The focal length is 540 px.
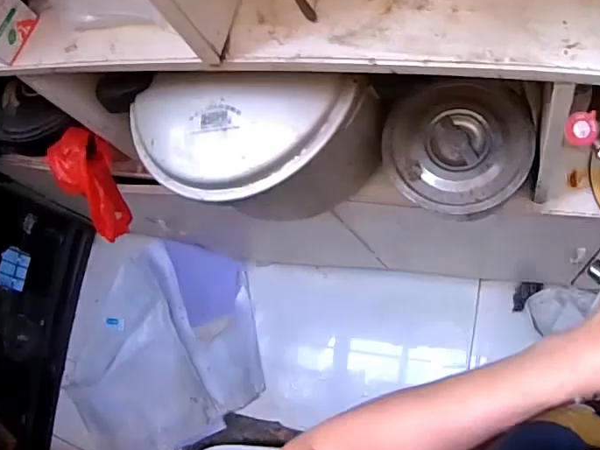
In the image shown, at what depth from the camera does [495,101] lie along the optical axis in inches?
25.66

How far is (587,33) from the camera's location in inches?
15.56

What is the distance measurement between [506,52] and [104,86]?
0.57 metres

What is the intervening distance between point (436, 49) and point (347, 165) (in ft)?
0.99

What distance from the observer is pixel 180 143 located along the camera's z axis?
2.161ft

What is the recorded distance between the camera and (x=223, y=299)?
5.283 ft

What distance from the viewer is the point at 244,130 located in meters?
0.62

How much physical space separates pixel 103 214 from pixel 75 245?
978 mm

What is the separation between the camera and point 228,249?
55.24 inches

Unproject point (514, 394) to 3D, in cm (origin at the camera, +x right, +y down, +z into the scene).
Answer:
(14.2, 12.1, 33.8)

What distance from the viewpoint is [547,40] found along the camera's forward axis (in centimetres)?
40.8

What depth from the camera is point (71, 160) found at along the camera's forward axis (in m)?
0.81

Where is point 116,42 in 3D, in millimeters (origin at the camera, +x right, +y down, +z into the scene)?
(-219, -203, 576)

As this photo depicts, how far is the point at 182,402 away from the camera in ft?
5.14

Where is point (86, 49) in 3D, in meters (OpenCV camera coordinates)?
(-0.264, -0.200, 0.590)
